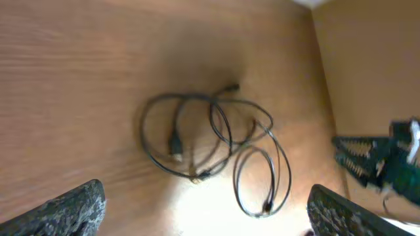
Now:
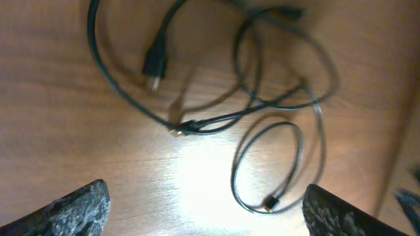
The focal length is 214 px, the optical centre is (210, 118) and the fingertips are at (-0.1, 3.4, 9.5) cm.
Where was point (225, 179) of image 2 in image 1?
[232, 200]
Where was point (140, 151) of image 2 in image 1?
[179, 200]
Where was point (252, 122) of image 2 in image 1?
[235, 158]
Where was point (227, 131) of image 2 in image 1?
[223, 169]
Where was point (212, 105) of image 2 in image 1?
[210, 157]
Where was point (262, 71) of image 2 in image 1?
[229, 125]
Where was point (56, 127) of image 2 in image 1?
[135, 202]
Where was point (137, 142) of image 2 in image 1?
[177, 195]
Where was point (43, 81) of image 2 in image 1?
[126, 178]
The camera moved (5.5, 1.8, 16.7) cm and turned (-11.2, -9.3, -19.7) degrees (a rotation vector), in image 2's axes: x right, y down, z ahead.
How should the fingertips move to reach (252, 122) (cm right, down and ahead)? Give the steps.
Match in image 1: (235, 158)
Lens distortion: small
With the camera's turn undone = (235, 158) rotated by (11.2, 9.3, 19.7) degrees = (262, 129)
Parallax in x = 262 - 252 = 10 px
Pixels from centre = 262 - 210 = 52 px
Depth = (focal length * move right - pixels from centre * move ahead) / parallax = (214 * 5.5 - 52 * 16.7) / 10 = (1177 - 868.4) / 10 = 308.6 / 10 = 30.9 cm
Right of the camera = (x - centre x) * depth / focal length = (252 - 210) * 30.9 / 214 = 6.1 cm
Down from the camera = (y - centre y) * depth / focal length = (122 - 118) * 30.9 / 214 = 0.6 cm
From the fingertips = (right, down, depth) - fingertips = (6.1, 0.6, 30.9) - (-0.1, 3.4, 9.5) = (6.2, -2.8, 21.4) cm
Between the fingers? no
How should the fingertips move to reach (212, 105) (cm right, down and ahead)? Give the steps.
Match in image 1: (210, 157)
Lens distortion: small
With the camera's turn undone = (210, 157) rotated by (11.2, 9.3, 19.7) degrees = (238, 119)
Parallax in x = 238 - 212 = 26 px
Pixels from centre = 238 - 210 = 28 px
Depth = (focal length * move right - pixels from centre * move ahead) / parallax = (214 * 5.5 - 28 * 16.7) / 26 = (1177 - 467.6) / 26 = 709.4 / 26 = 27.3 cm
Right of the camera = (x - centre x) * depth / focal length = (212 - 210) * 27.3 / 214 = 0.3 cm
Down from the camera = (y - centre y) * depth / focal length = (105 - 118) * 27.3 / 214 = -1.7 cm
From the fingertips = (right, down, depth) - fingertips = (0.3, -1.7, 27.3) - (-0.1, 3.4, 9.5) = (0.4, -5.1, 17.8) cm
Between the fingers? no
